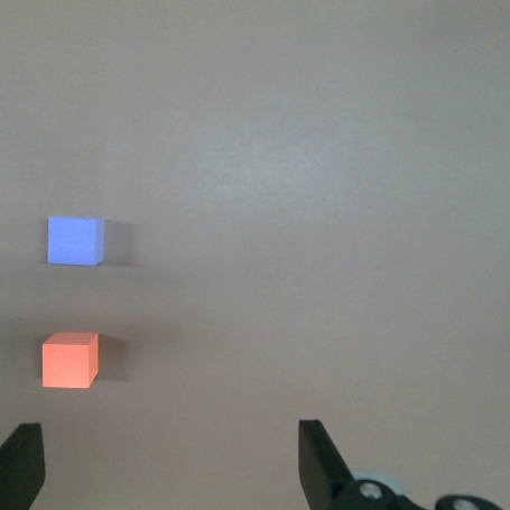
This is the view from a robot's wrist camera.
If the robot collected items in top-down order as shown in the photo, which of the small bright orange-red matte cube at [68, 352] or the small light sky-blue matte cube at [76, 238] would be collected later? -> The small bright orange-red matte cube.
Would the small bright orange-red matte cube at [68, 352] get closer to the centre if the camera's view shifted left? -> Yes.
